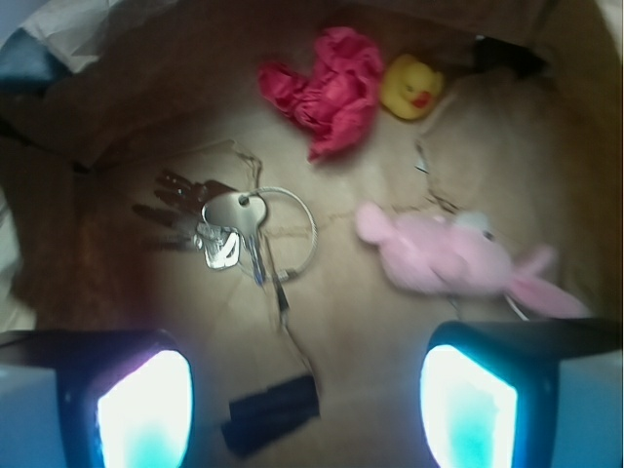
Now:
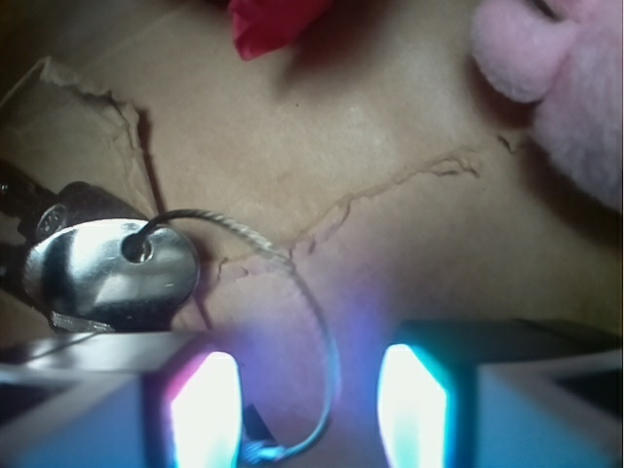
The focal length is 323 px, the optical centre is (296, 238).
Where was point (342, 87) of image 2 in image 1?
[340, 173]
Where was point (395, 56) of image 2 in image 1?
[362, 166]
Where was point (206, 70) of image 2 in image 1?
[288, 153]
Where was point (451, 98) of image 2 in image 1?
[379, 187]
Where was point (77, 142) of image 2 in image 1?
[229, 168]
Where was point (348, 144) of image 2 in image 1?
[337, 195]
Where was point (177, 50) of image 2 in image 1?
[278, 141]
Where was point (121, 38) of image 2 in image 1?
[255, 128]
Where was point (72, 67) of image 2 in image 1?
[231, 134]
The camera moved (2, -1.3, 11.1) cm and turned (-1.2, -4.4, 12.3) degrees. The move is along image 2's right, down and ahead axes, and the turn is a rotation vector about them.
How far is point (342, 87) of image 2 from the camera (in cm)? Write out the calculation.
Match in image 1: (340, 173)
Lens distortion: small
Without the rotation = (340, 173) rotated by (1.2, 4.4, -12.3) degrees = (350, 154)
Shift in y = 154 - 87 = 67 px
Pixels from centre = 154 - 238 = -84 px
Depth = (focal length × move down - pixels from centre × move ahead) / shift = (323 × (-1.3) - (-84) × 11.1) / 67 = (-419.9 - (-932.4)) / 67 = 512.5 / 67 = 7.6 cm
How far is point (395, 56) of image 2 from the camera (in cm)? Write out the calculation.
Match in image 1: (362, 166)
Lens distortion: too large to triangulate
Depth by eye ≈ 6.8 cm
